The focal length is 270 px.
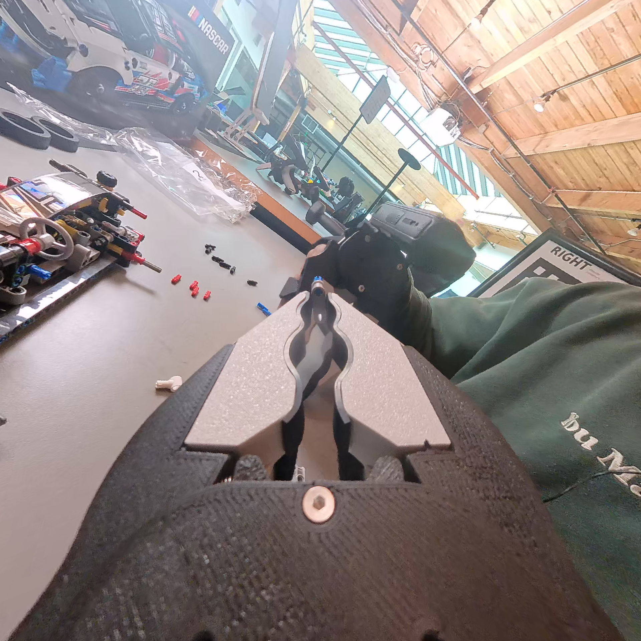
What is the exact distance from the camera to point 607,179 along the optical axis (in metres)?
3.631

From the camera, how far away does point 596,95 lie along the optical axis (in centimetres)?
294.3

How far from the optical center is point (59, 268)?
0.188m

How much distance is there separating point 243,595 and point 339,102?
20.329 ft

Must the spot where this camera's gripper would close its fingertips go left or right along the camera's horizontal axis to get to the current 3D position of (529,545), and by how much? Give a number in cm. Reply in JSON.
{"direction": "right", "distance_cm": 3.8}

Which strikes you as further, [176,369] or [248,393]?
[176,369]

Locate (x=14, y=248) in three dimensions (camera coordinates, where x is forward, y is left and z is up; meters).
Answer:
(0.128, 0.146, 0.034)

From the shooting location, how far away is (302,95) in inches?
189.89

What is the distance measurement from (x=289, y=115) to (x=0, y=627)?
6073 mm

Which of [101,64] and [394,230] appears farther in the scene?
[101,64]

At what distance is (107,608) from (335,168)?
5.706 meters

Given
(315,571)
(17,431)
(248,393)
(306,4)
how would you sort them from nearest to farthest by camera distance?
1. (315,571)
2. (248,393)
3. (17,431)
4. (306,4)

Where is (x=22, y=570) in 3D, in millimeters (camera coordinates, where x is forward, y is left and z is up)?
(95, 105, -89)

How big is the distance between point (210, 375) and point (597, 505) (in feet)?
0.913

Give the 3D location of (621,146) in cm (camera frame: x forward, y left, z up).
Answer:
(309.4, -345.9, 200.7)

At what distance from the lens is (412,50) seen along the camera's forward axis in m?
3.962

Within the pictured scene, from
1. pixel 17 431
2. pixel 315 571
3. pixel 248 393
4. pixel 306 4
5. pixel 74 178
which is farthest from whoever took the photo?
pixel 306 4

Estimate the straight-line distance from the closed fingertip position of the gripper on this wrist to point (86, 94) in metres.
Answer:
0.551

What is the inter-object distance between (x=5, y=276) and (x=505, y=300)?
0.502 meters

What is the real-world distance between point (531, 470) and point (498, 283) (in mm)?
676

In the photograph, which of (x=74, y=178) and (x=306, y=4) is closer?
(x=74, y=178)

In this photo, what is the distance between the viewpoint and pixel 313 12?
4403mm

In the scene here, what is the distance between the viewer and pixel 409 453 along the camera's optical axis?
0.063 m

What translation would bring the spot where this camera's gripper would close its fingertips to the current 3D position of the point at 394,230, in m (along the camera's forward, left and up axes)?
(0.042, -0.053, 0.050)

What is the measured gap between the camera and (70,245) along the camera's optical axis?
0.151m

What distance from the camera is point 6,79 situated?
344 mm

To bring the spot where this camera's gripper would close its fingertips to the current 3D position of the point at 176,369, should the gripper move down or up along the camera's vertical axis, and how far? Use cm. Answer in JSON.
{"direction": "down", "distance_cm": 5.1}
